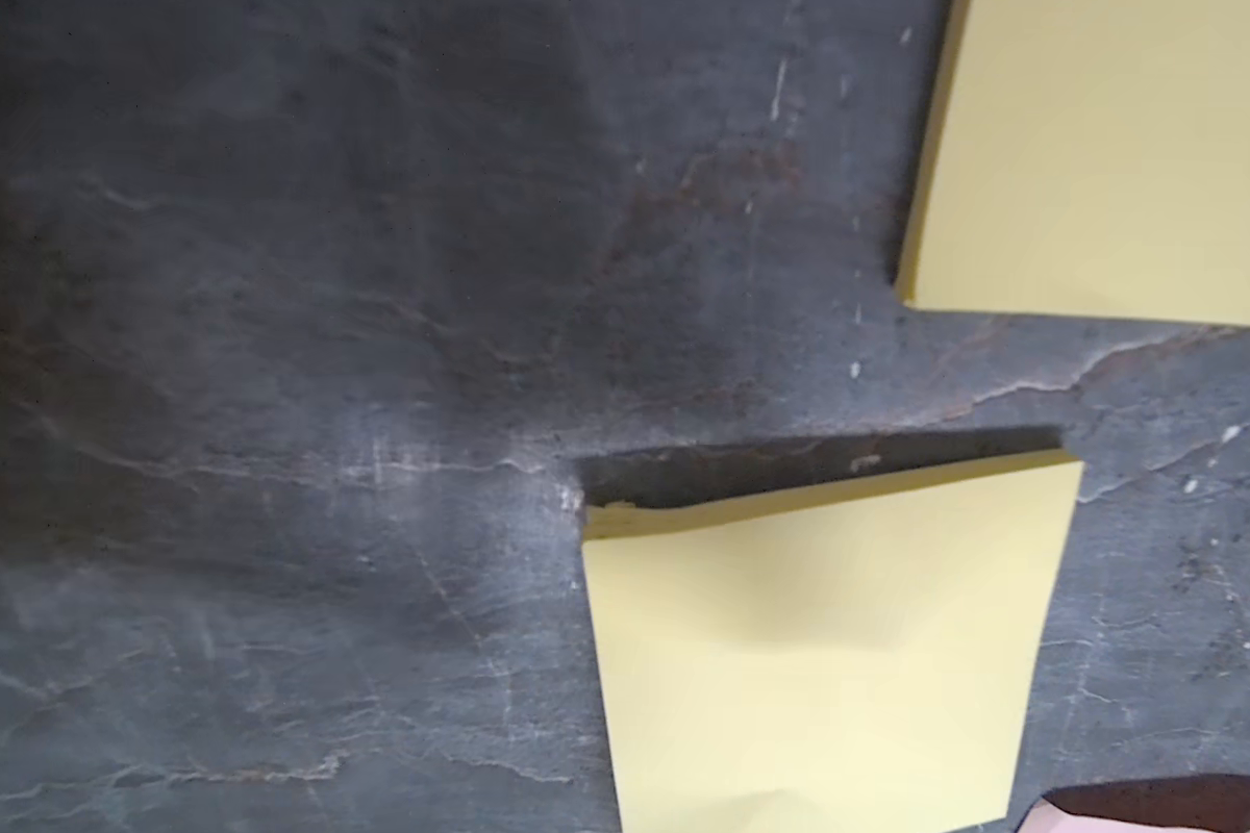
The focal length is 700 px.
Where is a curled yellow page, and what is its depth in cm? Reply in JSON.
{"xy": [816, 625], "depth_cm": 11.0}
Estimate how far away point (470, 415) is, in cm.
9.1
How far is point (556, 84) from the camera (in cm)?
7.4
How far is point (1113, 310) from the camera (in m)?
0.094
